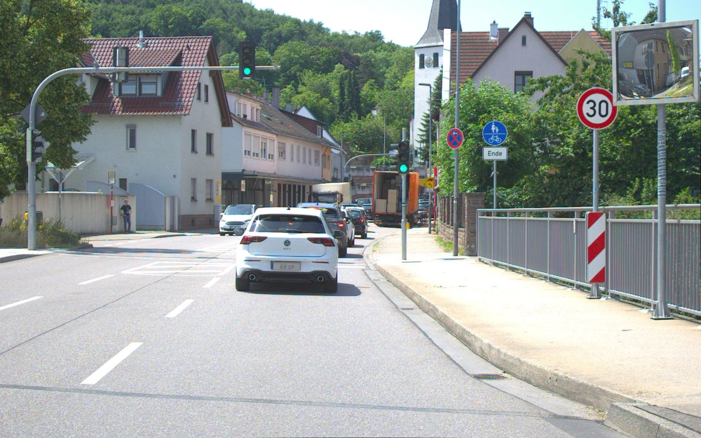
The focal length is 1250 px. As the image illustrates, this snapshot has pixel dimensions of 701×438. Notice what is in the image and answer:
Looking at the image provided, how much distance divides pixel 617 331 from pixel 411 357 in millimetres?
2548

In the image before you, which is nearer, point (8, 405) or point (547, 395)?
point (8, 405)

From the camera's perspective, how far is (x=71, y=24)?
1560 inches

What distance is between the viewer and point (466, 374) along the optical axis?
434 inches

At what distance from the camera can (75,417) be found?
28.3 feet

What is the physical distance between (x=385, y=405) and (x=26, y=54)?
101 ft

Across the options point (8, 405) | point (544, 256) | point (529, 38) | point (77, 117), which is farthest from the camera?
point (529, 38)

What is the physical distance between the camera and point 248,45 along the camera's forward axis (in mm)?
34511

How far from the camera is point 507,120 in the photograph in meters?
30.1

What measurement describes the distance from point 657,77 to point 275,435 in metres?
7.90

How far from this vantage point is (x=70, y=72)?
128ft

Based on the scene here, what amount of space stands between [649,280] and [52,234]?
2556 centimetres

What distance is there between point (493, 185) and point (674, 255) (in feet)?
76.3

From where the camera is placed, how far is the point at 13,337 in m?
13.3

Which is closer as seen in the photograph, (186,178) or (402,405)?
(402,405)

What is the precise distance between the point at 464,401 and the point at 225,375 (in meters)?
2.34

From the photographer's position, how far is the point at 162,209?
71426mm

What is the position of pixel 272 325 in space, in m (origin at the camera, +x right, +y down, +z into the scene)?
(-0.92, 1.34, 15.20)

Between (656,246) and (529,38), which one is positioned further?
(529,38)

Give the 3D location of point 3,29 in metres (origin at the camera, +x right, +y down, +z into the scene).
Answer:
(-10.30, -5.50, 37.38)

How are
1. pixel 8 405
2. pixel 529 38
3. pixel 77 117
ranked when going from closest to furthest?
pixel 8 405 → pixel 77 117 → pixel 529 38

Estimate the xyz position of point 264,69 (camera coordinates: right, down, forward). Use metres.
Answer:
(-2.32, -4.00, 34.76)

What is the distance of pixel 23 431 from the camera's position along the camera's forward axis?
323 inches
